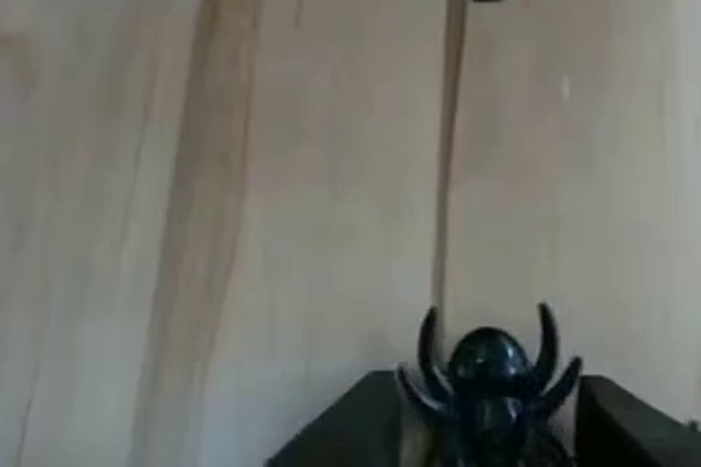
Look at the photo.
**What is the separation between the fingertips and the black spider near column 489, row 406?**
The fingertips are 0.9 centimeters from the black spider near column 489, row 406.

